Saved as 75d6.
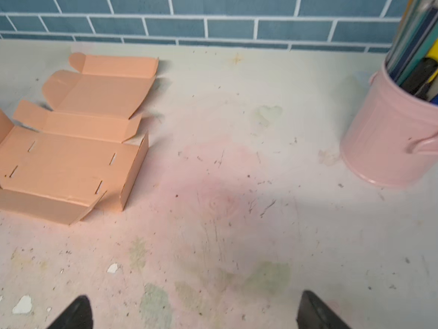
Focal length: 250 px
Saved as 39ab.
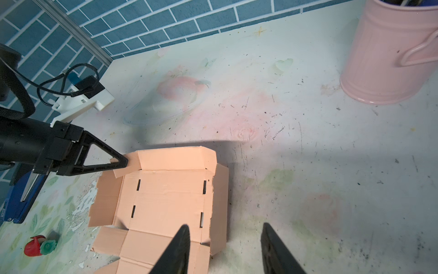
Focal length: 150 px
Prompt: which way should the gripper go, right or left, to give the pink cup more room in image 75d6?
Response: left

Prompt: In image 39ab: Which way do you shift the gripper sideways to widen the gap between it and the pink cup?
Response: left

